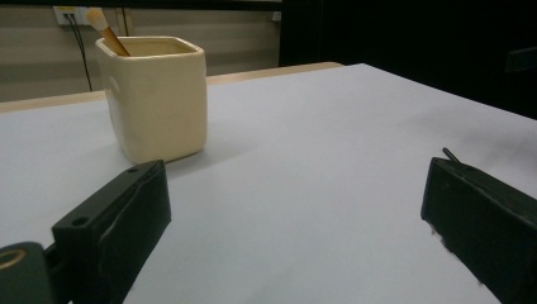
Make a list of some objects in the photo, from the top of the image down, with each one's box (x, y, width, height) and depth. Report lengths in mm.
- wooden brush: [86, 8, 44, 49]; 194 mm
- cream ceramic cup: [96, 37, 110, 126]; 239 mm

